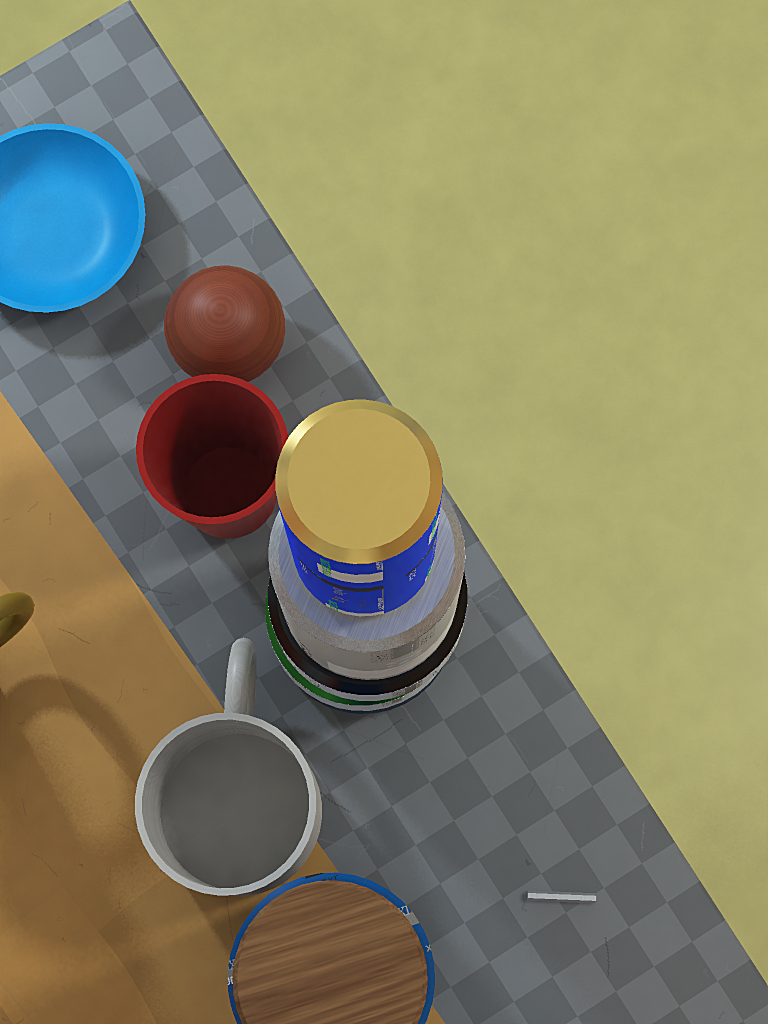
The ball at (x=224, y=323) and the cup at (x=213, y=453) are 7.2 centimeters apart.
As far as I can tell, the cup at (x=213, y=453) is 104.6 centimeters from the camera.
The distance between the camera and the ball at (x=224, y=323) comes out to 100.4 centimeters.
The camera is separated from the bowl at (x=64, y=217) by 106.7 centimeters.
